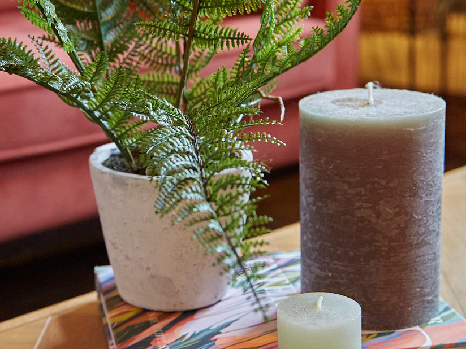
Operator: Distance of the spot at (208,293) from the lens? Round it.
Robot: 0.92 metres
Operator: So how far away from us is the spot at (398,278) in this picture? Round it.
Robot: 0.87 metres
Operator: what is distance of the textured plant pot at pixel (151,244) to the camera
Round it.
Robot: 0.90 metres
